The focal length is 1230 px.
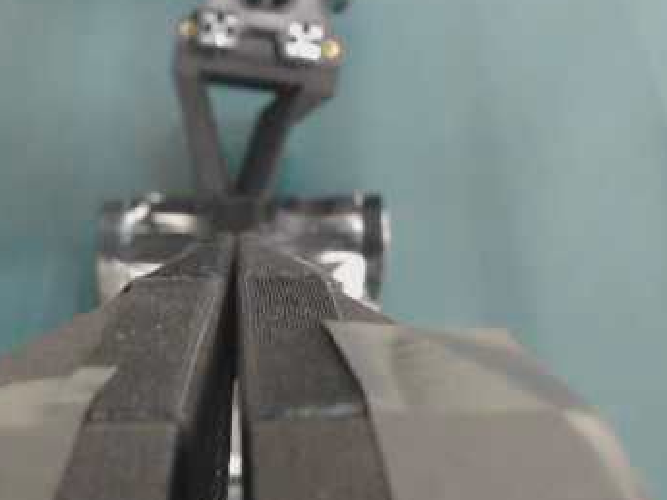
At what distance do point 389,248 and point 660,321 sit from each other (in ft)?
0.334

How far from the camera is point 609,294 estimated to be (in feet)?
1.498

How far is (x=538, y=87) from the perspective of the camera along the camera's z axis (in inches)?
21.56

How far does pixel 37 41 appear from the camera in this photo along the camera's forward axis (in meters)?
0.566

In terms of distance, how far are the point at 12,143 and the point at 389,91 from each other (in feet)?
0.540

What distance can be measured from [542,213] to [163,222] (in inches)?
6.07

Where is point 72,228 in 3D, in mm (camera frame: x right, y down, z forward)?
(-102, -8, 475)

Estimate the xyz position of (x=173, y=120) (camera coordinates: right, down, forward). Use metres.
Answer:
(-0.069, -0.056, 0.525)

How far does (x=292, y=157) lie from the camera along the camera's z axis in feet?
1.670

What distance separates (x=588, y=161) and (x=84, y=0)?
0.832 feet

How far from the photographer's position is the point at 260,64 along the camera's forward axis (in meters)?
0.433

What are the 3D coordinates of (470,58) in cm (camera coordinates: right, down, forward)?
(6.2, -8.7, 56.2)

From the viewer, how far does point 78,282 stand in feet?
1.489

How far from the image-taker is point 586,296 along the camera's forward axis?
0.456 meters

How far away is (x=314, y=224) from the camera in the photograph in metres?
0.426

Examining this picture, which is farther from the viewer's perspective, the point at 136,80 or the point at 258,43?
the point at 136,80

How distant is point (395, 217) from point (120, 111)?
0.437 feet

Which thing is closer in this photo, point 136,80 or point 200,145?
point 200,145

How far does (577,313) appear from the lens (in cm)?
45.0

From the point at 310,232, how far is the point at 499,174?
0.370ft
